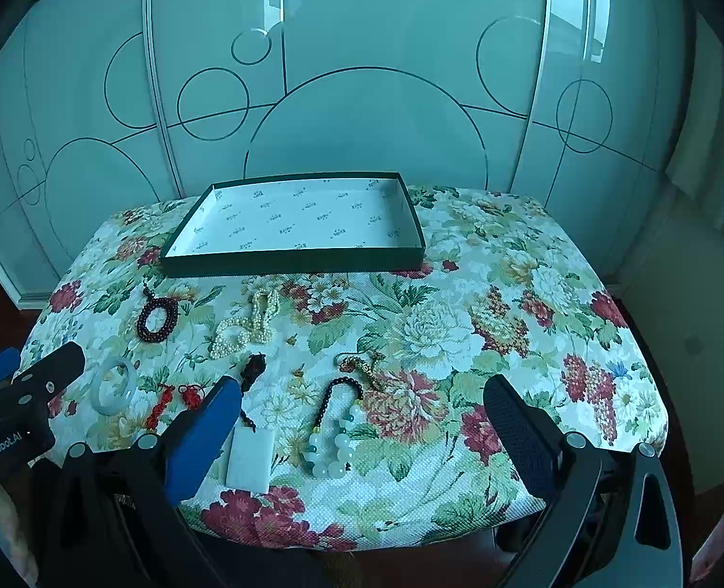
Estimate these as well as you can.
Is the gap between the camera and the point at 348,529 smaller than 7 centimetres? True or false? False.
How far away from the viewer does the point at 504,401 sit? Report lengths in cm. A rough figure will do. Roughly 9 centimetres.
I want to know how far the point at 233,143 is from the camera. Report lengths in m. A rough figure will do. Roughly 0.47 metres.
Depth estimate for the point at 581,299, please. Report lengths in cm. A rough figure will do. Roughly 33 centimetres.
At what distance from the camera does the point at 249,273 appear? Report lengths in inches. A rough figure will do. Roughly 13 inches.
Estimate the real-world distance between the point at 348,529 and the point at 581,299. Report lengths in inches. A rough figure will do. Roughly 15 inches.
